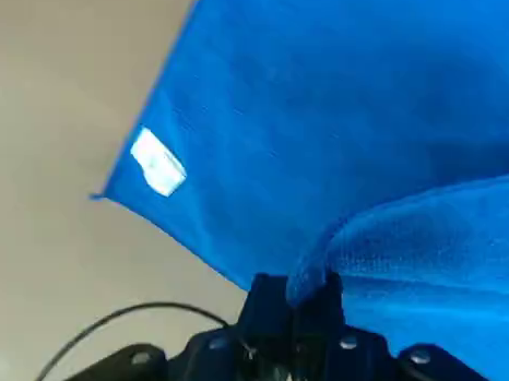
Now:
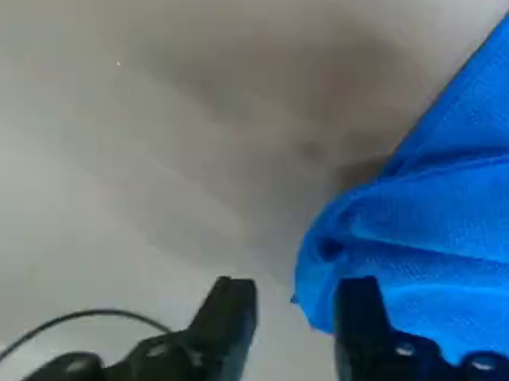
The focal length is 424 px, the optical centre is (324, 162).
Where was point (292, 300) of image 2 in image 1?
[98, 196]
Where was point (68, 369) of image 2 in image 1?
on the gripper
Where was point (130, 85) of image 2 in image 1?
out of view
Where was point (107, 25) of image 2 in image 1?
out of view
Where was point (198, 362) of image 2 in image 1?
on the gripper
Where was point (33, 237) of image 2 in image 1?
out of view
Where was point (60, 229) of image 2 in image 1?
out of view
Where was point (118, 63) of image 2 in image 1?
out of view
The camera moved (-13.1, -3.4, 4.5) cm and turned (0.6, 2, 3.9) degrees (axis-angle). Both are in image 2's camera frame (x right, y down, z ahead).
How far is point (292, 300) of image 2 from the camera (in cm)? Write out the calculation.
Same point in image 1: (98, 196)
Lens distortion: small
With the camera's turn undone = (98, 196) rotated by (-0.6, -2, -3.9) degrees = (81, 217)
Shift in x = 81 - 292 = -211 px
Pixels from centre = 81 - 324 = -243 px
Depth = (focal length * move right - pixels from centre * move ahead) / shift = (424 * (-13.1) - (-243) * 4.5) / (-211) = (-5554.4 - (-1093.5)) / (-211) = -4460.9 / (-211) = 21.1 cm
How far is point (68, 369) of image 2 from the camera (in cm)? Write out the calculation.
Same point in image 1: it moves with the camera, so can't triangulate
Depth ≈ 9.2 cm
